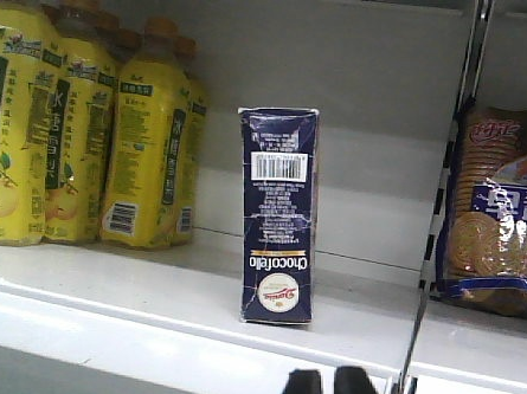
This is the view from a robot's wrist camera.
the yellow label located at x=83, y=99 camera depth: 49.2 cm
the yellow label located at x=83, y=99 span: 16.8 cm
